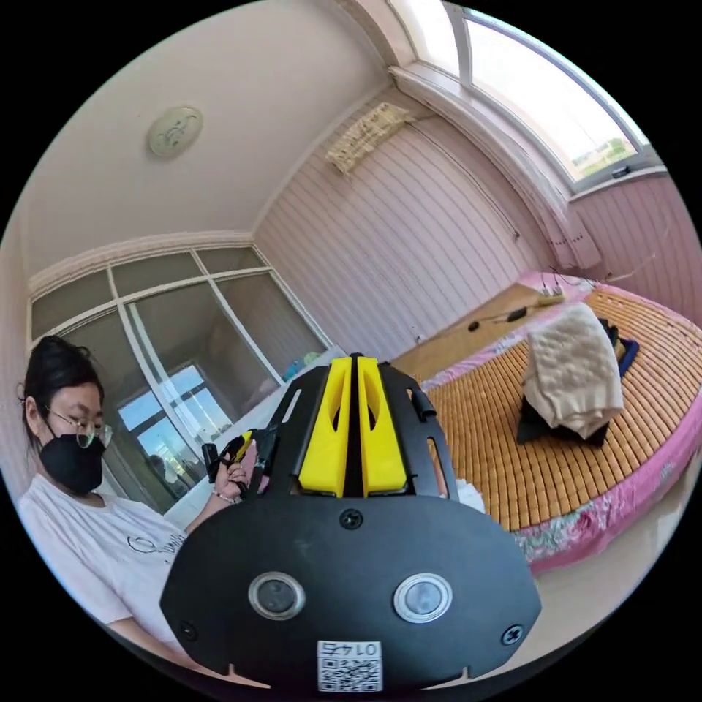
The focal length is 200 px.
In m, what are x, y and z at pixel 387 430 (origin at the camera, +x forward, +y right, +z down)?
(0.073, 0.013, 0.027)

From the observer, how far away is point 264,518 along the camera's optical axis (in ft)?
0.138

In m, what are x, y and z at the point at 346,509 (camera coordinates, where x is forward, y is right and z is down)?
(0.046, -0.001, 0.040)

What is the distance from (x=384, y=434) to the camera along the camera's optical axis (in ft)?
0.234

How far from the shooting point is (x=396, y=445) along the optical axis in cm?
6.8

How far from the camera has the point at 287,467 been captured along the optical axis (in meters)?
0.060

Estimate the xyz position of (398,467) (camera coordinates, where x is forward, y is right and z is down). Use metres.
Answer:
(0.061, 0.015, 0.036)

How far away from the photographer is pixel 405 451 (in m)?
0.065

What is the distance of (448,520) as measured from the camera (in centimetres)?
4.1

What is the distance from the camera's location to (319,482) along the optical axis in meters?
0.057

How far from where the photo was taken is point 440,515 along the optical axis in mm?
42

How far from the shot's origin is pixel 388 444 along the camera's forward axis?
6.8 centimetres

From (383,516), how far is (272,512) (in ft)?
0.097
